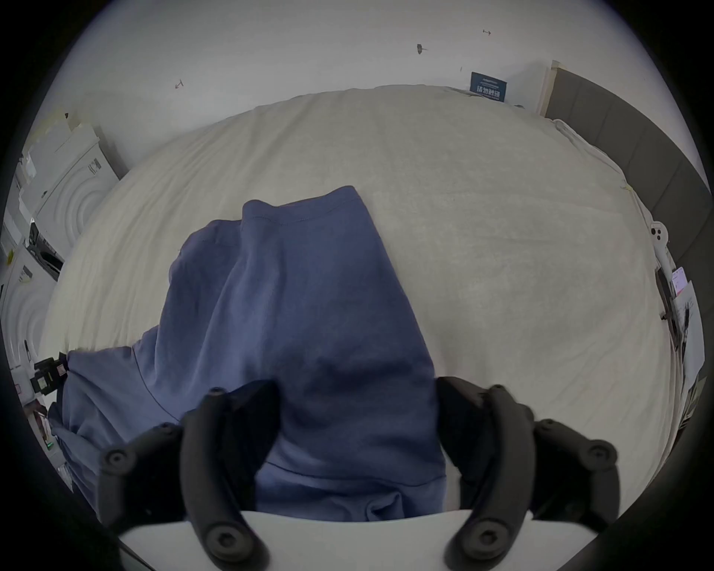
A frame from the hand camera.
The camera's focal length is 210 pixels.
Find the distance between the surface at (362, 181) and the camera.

roughly 7.0 inches

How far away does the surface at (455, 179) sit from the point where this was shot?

roughly 6.9 inches

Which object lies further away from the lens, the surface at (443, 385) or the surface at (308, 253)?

the surface at (308, 253)

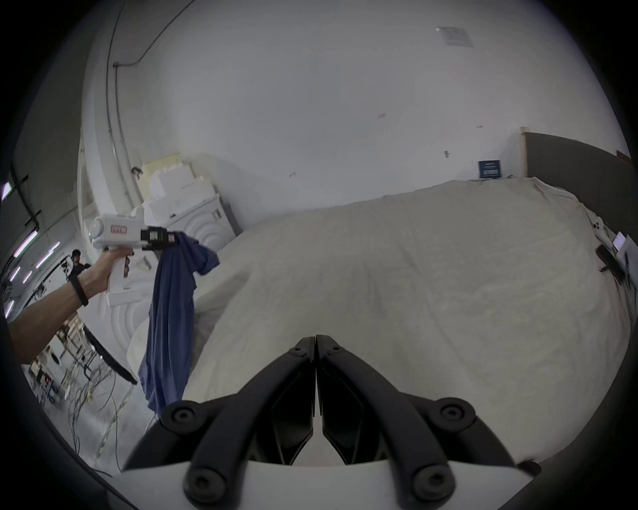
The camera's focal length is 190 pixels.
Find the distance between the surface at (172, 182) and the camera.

roughly 37.2 inches

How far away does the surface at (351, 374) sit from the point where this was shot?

roughly 2.6 inches

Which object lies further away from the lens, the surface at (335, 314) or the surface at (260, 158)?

the surface at (260, 158)

